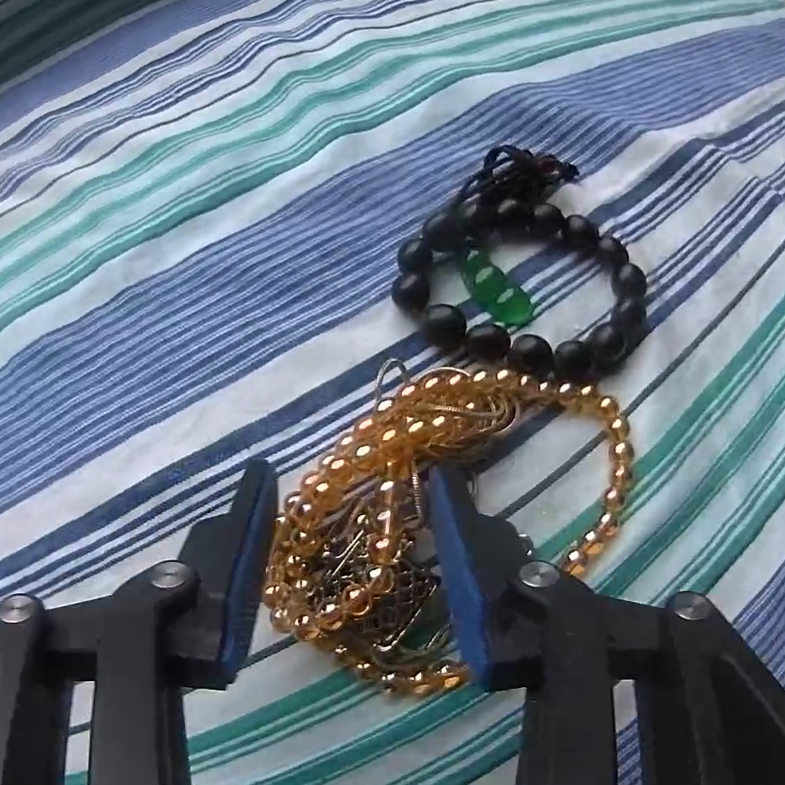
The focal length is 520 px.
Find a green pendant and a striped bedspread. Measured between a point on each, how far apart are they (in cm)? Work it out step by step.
Green pendant: at (491, 289), depth ≈ 15.5 cm
Striped bedspread: at (41, 235), depth ≈ 18.4 cm
Difference across the image ≈ 17.2 cm
Depth difference = 18.4 - 15.5 = 2.9 cm
Straight-line distance = sqrt(difference across the image^2 + depth difference^2) = sqrt(17.2^2 + 2.9^2) = 17.4 cm
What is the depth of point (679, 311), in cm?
15.0
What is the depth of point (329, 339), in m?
0.155
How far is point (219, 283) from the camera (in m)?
0.167
